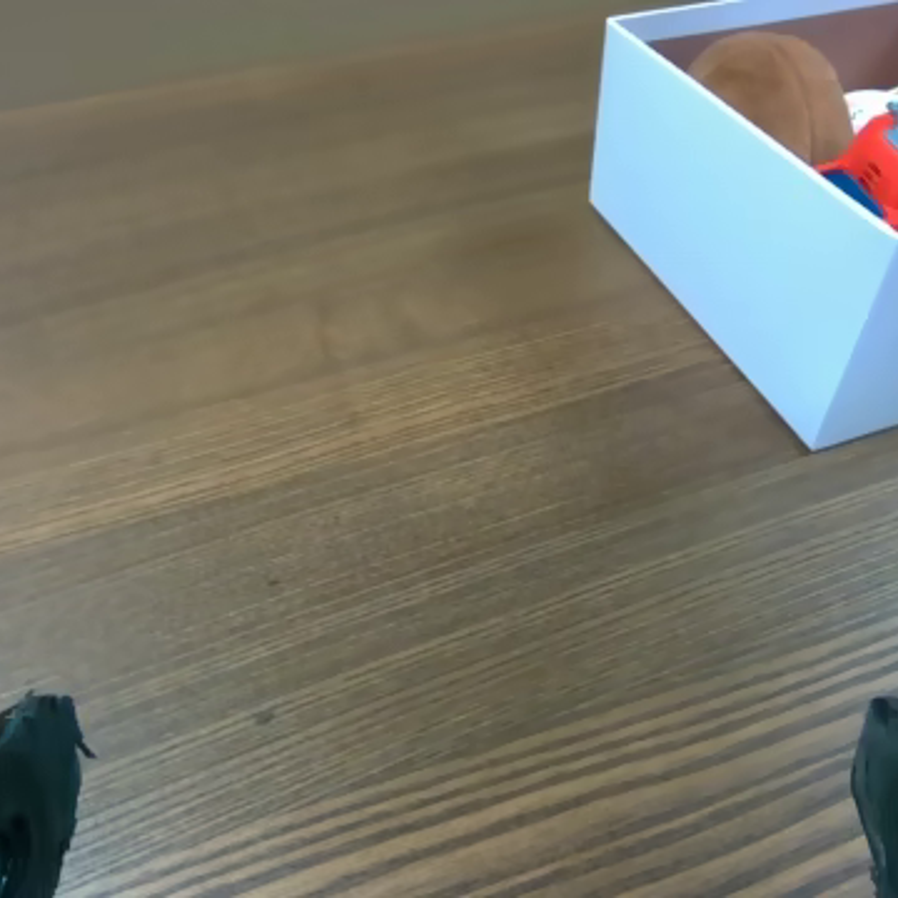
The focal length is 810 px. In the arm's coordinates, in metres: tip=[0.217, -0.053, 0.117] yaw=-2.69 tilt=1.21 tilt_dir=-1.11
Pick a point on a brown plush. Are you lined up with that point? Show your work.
Brown plush: pixel (764, 71)
Where the gripper would land if it went straight down: below the image
Offset right in the image ≈ 0.117 m
Offset up in the image ≈ 0.292 m
Image right, in the arm's axes = (cos(yaw), sin(yaw)) = (cos(-2.69), sin(-2.69)) = (-0.900, -0.436)
Image up, in the arm's axes = (-sin(yaw), cos(yaw)) = (0.436, -0.900)
Move = offset right * image right + offset up * image up = 0.117 * (-0.900, -0.436) + 0.292 * (0.436, -0.900) = (0.022, -0.314) m
Target = tip + move = (0.217, -0.053) + (0.022, -0.314) = (0.239, -0.367) m
Distance to move = sqrt(0.022^2 + (-0.314)^2) = 0.315 m
Lined up (within 0.02 m)? 0.315 >= 0.02, so no
